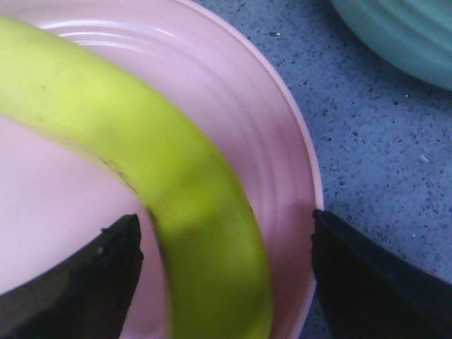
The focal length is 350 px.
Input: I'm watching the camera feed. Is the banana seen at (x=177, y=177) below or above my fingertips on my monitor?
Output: above
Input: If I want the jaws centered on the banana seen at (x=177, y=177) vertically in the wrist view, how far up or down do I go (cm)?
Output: up by 2.3
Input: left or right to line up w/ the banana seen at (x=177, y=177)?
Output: left
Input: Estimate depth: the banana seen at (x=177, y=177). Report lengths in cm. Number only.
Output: 11.8
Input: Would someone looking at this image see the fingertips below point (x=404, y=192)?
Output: yes
